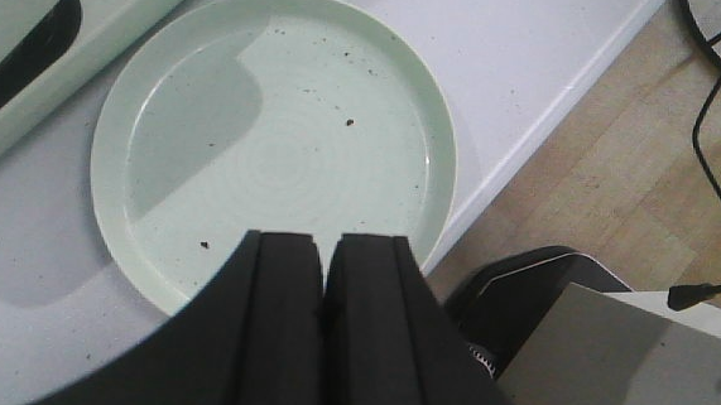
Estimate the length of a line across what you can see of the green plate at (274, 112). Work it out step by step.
True size ≈ 18.4 cm
Edge pixels: (90, 177), (446, 107)
Size in the image = √((446 − 90)² + (177 − 107)²) = 363 px
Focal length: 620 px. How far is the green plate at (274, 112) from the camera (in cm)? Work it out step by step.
Depth = focal length × true size / size in the image = 620 × 18.4 / 363 = 31.4 cm
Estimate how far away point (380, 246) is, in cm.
10.5
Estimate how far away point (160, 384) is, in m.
0.066
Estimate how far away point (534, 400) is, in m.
0.752
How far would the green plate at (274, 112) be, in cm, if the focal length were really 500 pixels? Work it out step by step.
Depth = focal length × true size / size in the image = 500 × 18.4 / 363 = 25.3 cm
